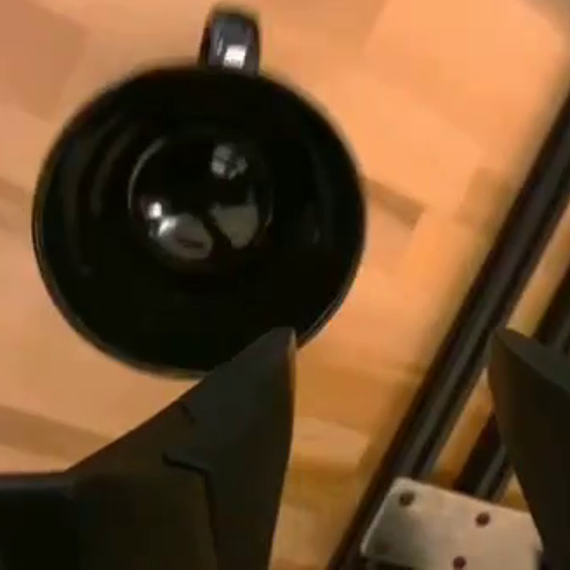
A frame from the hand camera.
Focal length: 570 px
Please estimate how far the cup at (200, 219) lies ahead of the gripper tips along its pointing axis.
About 13.9 cm

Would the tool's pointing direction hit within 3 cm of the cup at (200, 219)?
No

